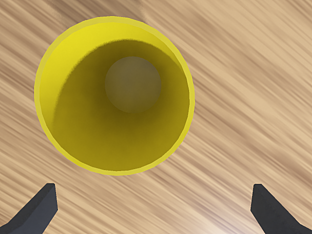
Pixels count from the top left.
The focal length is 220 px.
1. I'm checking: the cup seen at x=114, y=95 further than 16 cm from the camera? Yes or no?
Yes.
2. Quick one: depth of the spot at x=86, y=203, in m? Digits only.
0.263
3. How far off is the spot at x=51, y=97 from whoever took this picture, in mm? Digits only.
138
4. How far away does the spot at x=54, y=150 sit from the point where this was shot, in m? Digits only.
0.248
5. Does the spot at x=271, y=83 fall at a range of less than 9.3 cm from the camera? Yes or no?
No.
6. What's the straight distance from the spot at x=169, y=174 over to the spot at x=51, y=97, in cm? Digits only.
16.1
